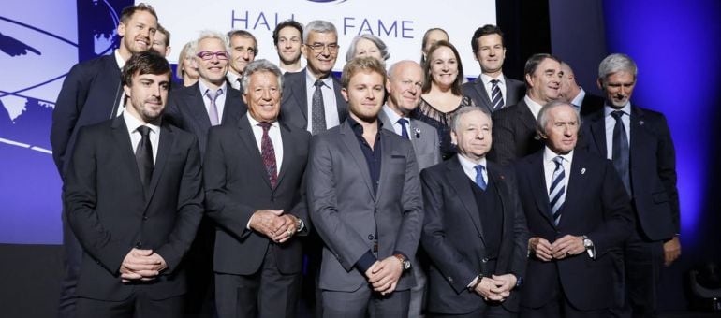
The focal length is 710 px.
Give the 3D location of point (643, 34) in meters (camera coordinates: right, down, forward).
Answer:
(2.26, -1.00, 5.67)

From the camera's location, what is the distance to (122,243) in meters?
2.76

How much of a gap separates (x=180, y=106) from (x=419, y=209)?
1.41m

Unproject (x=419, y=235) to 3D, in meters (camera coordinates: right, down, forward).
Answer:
(0.25, 0.33, 3.03)

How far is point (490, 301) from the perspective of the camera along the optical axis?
3.12m

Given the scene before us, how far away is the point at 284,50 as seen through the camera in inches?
171

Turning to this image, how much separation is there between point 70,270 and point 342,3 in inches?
120

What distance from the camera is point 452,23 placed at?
5621 mm

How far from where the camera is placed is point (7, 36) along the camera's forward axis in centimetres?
517

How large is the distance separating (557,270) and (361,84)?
126 centimetres

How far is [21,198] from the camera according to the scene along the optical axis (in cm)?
510

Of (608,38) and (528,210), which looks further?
(608,38)

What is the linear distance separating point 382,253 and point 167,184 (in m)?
0.93

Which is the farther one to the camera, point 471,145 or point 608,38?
point 608,38

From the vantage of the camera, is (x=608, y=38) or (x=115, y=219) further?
(x=608, y=38)

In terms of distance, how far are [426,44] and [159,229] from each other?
8.08ft

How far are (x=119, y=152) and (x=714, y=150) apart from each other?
4.67 m

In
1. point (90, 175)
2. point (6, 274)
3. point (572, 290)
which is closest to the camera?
point (90, 175)

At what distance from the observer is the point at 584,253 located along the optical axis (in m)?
3.32

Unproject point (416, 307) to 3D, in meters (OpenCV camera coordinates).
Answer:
(0.27, 0.71, 3.39)

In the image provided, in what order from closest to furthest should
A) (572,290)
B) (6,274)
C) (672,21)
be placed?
(572,290) < (6,274) < (672,21)

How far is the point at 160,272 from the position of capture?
280 centimetres

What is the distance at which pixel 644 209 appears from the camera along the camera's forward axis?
3914 millimetres
